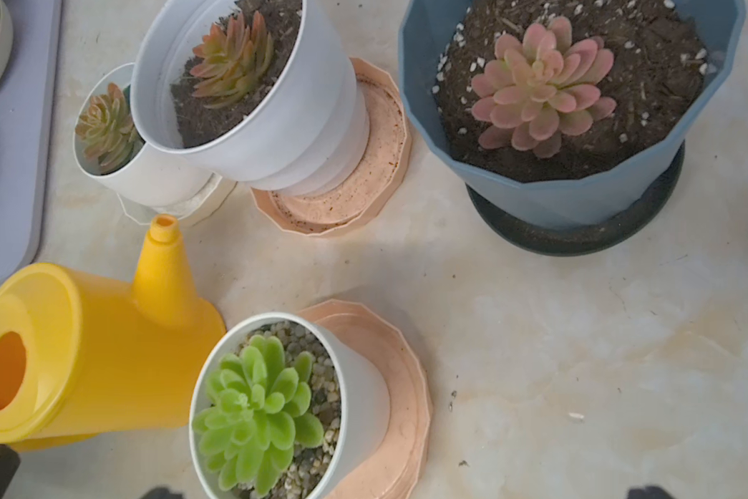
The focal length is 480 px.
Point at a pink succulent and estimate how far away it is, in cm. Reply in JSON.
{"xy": [542, 99], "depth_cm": 20.7}
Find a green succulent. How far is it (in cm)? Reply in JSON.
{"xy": [256, 422], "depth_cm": 21.3}
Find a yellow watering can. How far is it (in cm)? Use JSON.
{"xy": [89, 350], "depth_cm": 25.5}
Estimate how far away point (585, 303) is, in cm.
28.1
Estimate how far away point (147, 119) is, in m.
0.29
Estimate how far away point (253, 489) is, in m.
0.24
